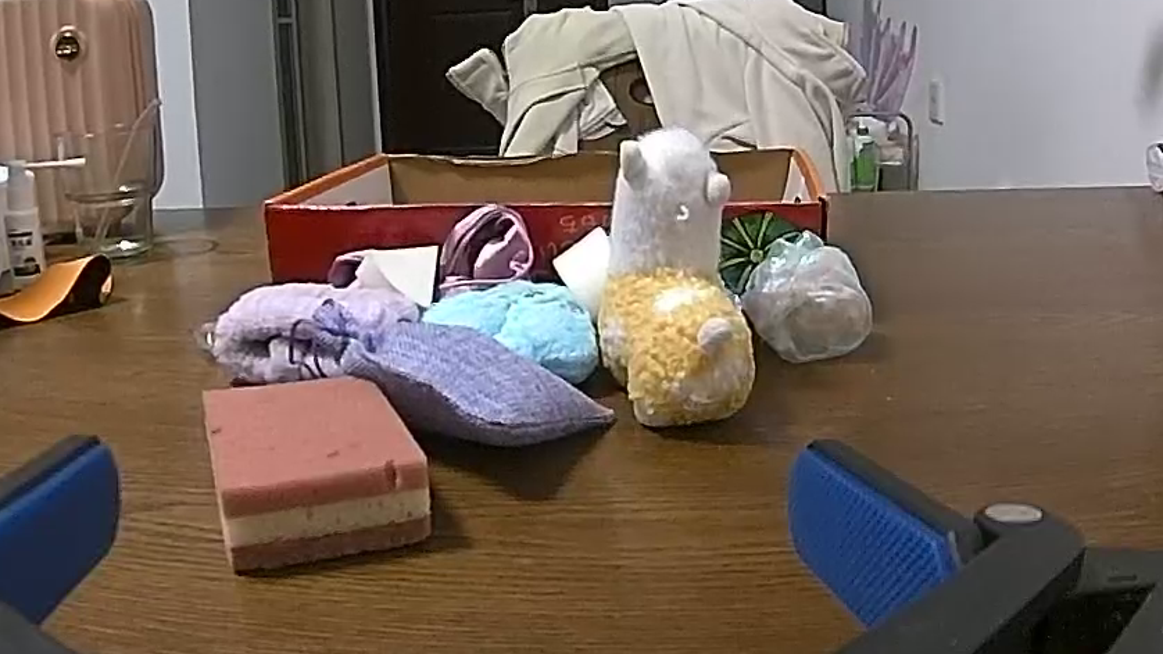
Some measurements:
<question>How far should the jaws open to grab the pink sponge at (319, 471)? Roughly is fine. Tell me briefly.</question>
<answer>Just about 7 cm.</answer>
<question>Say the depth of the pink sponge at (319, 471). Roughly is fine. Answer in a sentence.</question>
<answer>The camera is 33 cm from the pink sponge at (319, 471).</answer>
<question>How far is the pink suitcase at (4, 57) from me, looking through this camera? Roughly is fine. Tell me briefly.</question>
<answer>Maybe 85 cm.</answer>
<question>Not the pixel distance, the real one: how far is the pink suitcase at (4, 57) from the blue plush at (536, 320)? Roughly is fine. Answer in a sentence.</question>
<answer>I'd say 61 cm.</answer>
